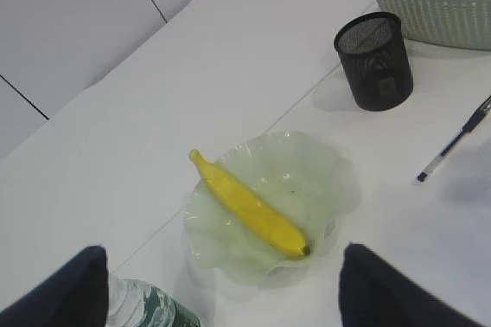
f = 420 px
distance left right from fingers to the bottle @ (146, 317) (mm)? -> Left 72 millimetres
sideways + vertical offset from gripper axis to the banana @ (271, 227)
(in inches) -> Right 2.5 inches, then down 7.3 inches
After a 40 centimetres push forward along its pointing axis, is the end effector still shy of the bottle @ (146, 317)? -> No
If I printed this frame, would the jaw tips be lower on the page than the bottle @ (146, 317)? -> No
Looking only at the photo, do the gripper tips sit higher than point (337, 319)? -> Yes
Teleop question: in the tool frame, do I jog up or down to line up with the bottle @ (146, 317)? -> Down
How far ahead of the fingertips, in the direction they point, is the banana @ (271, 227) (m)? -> 0.356 metres
